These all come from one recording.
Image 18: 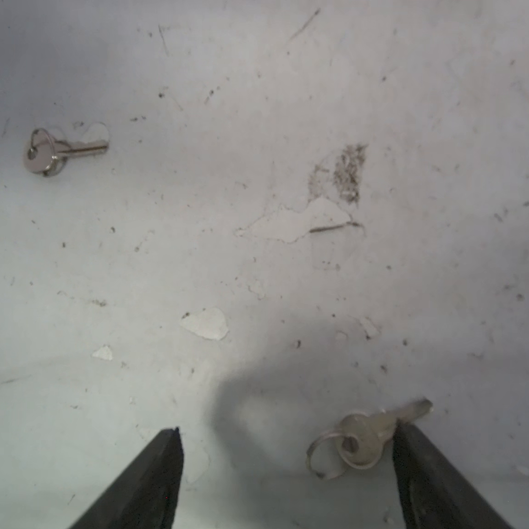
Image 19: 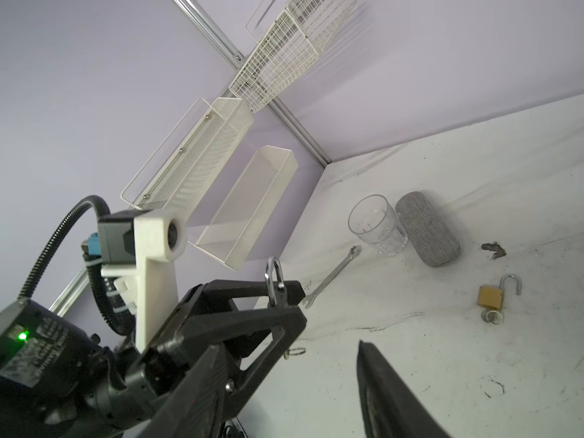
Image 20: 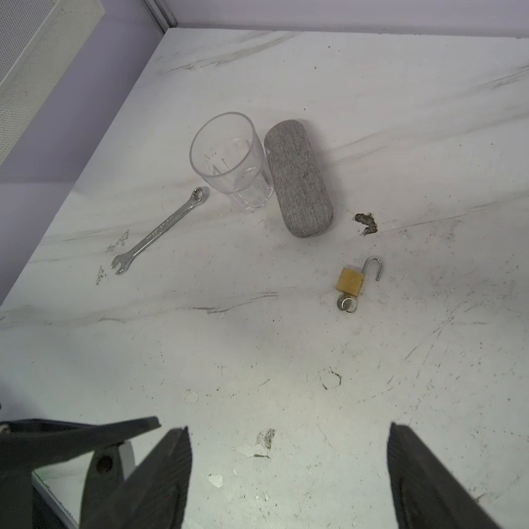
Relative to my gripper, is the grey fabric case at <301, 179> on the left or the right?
Looks like right.
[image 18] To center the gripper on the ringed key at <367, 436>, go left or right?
From what I can see, right.
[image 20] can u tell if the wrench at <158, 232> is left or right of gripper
Left, I think.
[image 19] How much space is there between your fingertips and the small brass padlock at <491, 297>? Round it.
Roughly 35 cm.
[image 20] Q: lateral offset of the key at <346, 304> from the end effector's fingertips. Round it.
It comes to 7 cm to the right.
